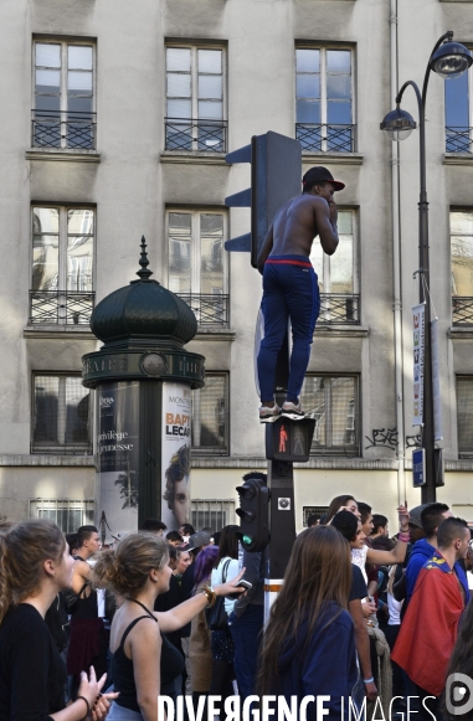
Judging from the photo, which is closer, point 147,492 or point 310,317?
point 310,317

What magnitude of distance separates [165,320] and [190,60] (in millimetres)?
12335

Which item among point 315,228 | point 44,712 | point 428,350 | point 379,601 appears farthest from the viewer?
point 428,350

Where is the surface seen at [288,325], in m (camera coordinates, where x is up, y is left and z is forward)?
(0.26, -0.39, 9.31)

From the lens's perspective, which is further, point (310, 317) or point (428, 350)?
point (428, 350)

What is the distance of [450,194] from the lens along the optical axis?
92.1ft

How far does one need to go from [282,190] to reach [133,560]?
4.43 m

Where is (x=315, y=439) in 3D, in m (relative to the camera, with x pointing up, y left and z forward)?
(-1.76, -1.76, 27.45)

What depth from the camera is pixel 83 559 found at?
36.1ft

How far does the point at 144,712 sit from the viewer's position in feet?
18.2

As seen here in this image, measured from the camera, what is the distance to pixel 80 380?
88.5 feet

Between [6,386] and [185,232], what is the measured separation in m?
5.24

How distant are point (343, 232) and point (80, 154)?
6125 millimetres

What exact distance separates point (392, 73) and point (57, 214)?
325 inches

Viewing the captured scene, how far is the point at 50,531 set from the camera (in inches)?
197

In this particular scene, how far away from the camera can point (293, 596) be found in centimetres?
523

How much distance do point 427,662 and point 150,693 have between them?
3.68m

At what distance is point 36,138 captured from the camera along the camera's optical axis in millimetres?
27469

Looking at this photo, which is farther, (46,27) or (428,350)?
(46,27)

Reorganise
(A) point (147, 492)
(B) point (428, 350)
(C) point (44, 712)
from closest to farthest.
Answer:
1. (C) point (44, 712)
2. (A) point (147, 492)
3. (B) point (428, 350)

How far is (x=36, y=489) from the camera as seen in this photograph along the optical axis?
26.1m

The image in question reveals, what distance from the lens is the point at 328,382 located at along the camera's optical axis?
27626 millimetres

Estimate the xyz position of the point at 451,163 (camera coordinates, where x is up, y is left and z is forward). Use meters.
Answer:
(4.47, -4.87, 28.08)
